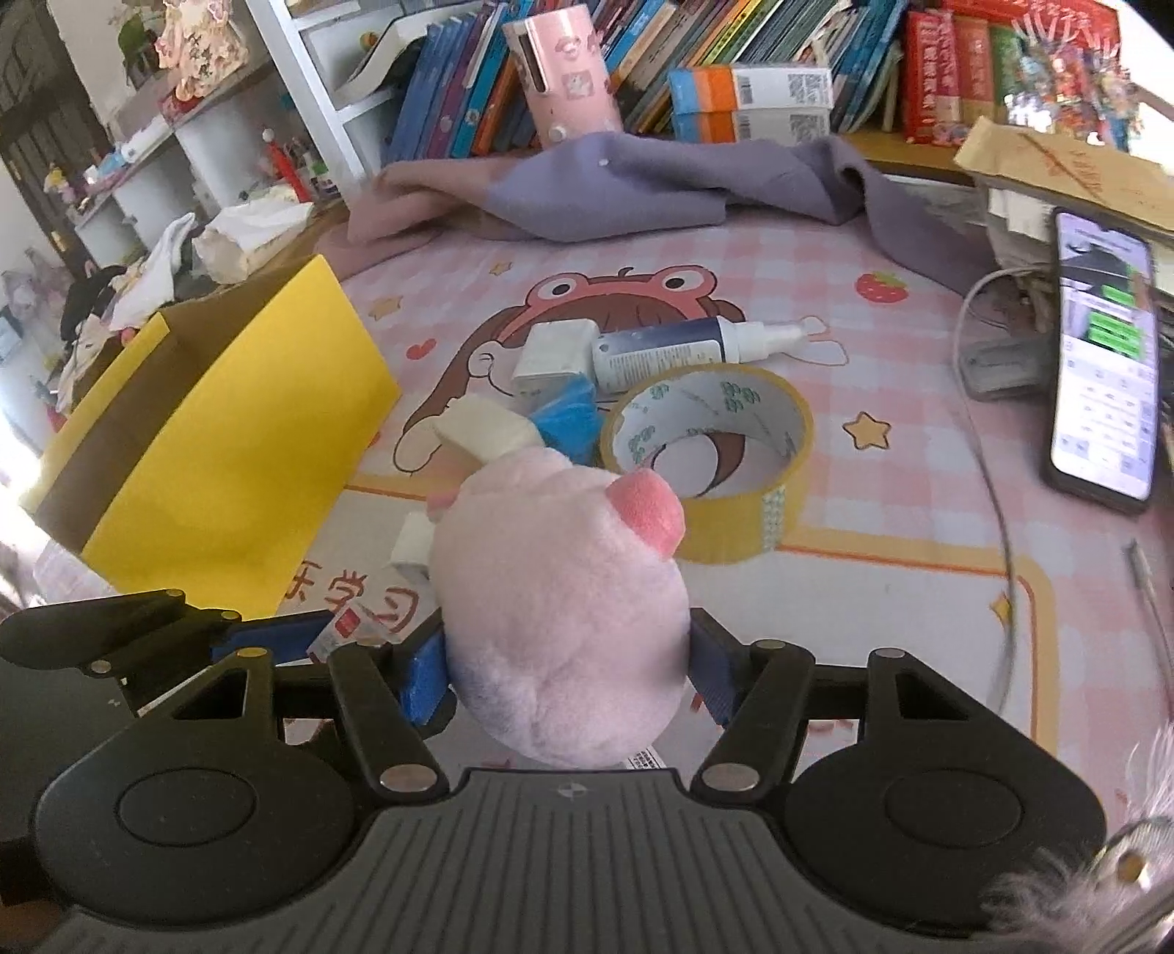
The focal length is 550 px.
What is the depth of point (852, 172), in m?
0.328
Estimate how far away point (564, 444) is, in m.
0.261
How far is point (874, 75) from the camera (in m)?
0.338
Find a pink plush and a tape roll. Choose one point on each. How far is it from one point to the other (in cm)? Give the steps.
Pink plush: at (556, 577), depth ~ 10.8 cm
Tape roll: at (735, 398), depth ~ 24.5 cm
Gap in the image plane ~ 10.0 cm
Depth gap = 24.5 - 10.8 = 13.7 cm
Straight-line distance = sqrt(gap in the image plane**2 + depth gap**2) = sqrt(10.0**2 + 13.7**2) = 17.0 cm
